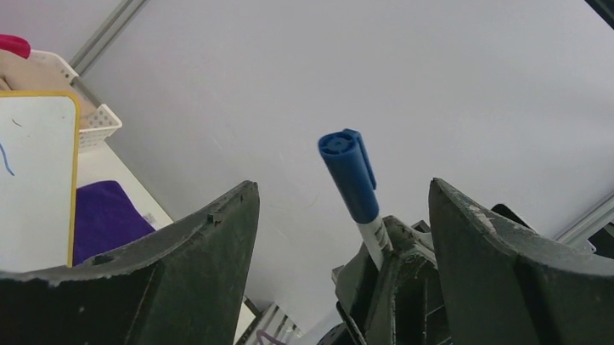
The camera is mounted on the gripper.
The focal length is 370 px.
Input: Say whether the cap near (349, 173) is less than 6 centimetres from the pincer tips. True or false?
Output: True.
